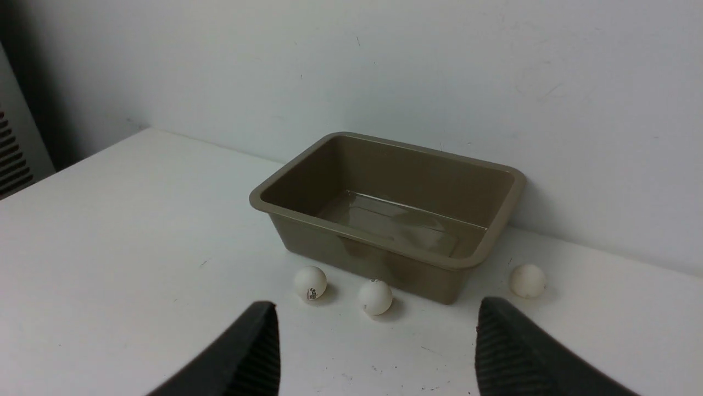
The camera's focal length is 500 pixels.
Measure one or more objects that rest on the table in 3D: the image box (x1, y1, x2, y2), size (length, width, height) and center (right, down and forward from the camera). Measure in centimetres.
- white ball: [358, 279, 393, 316]; [3.6, 2.1, 3.8]; [2.7, 11.8, 56.1] cm
- white ball: [294, 266, 327, 300]; [3.5, 2.4, 3.5]; [-4.8, 10.6, 58.9] cm

